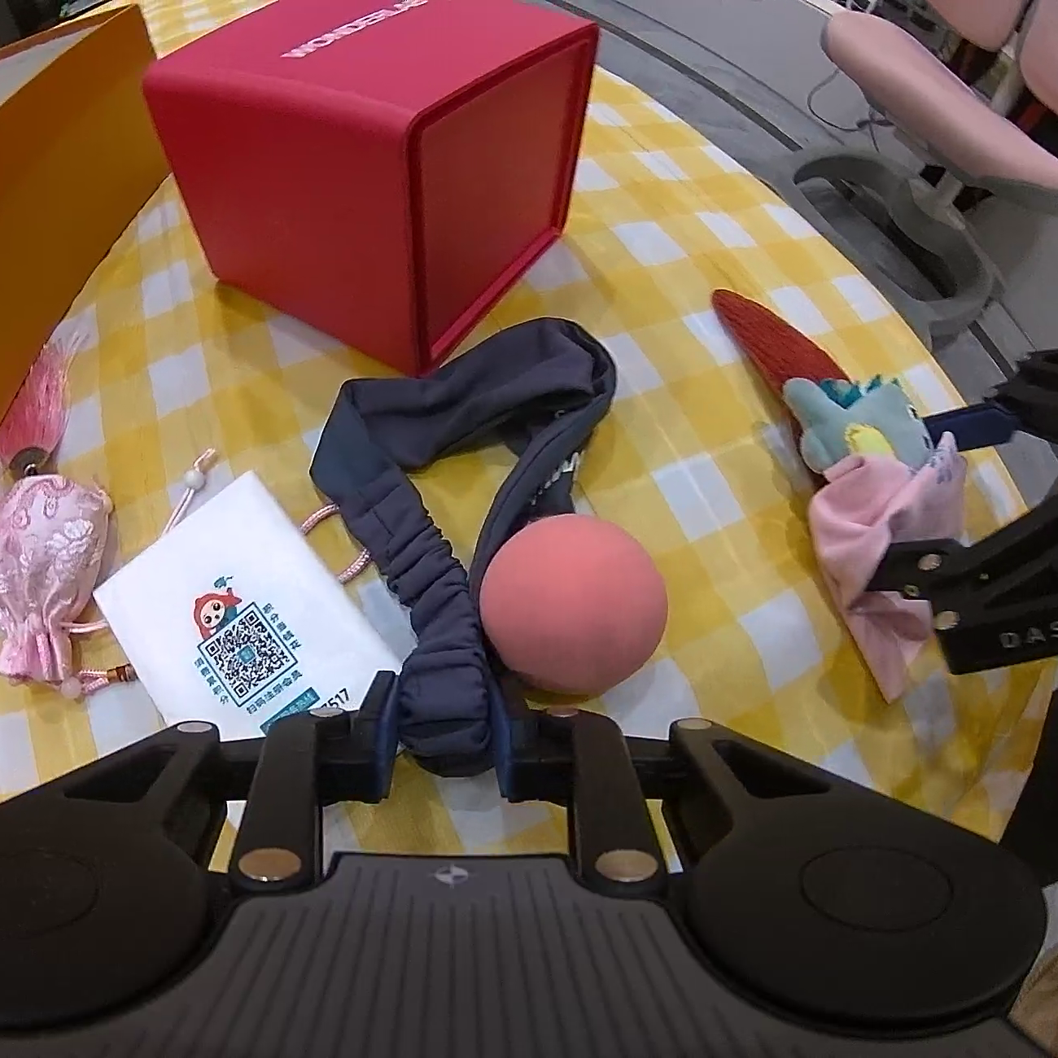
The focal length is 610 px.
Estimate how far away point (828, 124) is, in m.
0.96
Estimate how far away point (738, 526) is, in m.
0.20
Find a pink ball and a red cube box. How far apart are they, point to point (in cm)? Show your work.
Pink ball: at (571, 592), depth ≈ 14.7 cm
Red cube box: at (373, 170), depth ≈ 13.4 cm
Gap in the image plane ≈ 11.8 cm
Depth gap = 14.7 − 13.4 = 1.3 cm
Total distance = √(gap in the image plane² + depth gap²) = √(11.8² + 1.3²) = 11.9 cm
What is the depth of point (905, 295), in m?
0.65
